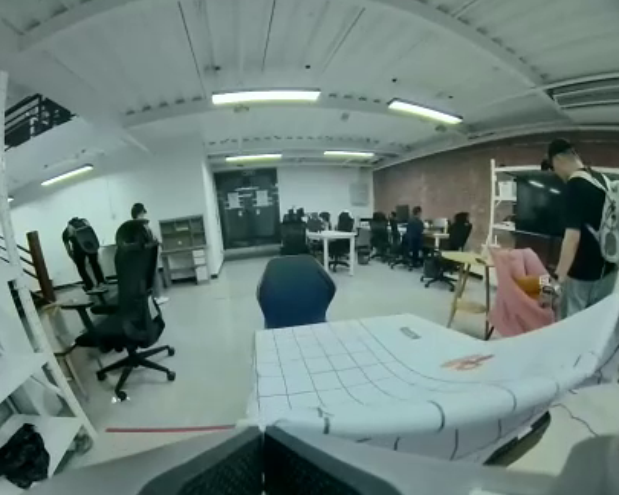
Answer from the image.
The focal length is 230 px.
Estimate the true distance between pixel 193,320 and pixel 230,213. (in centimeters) 327
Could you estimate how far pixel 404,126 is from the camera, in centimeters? 438
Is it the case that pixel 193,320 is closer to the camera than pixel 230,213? Yep.
